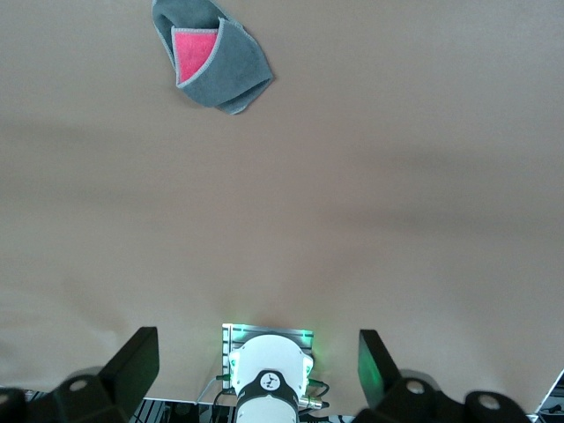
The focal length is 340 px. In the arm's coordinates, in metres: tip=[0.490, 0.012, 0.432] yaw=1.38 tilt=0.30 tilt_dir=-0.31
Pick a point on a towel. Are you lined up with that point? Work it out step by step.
Towel: pixel (220, 63)
Spot straight below the gripper: (283, 143)
Offset right in the picture ≈ -0.083 m
Offset up in the picture ≈ 0.123 m
Picture right, in the arm's axes = (cos(yaw), sin(yaw)) = (cos(1.38), sin(1.38)) = (0.190, 0.982)
Picture up, in the arm's axes = (-sin(yaw), cos(yaw)) = (-0.982, 0.190)
Move = offset right · picture right + offset up · picture up = -0.083 · (0.190, 0.982) + 0.123 · (-0.982, 0.190) = (-0.137, -0.058) m
Target = tip + move = (0.490, 0.012) + (-0.137, -0.058) = (0.353, -0.046) m
Distance to move = √((-0.137)² + (-0.058)²) = 0.149 m
Lined up (within 0.02 m)? 0.149 ≥ 0.02, so no
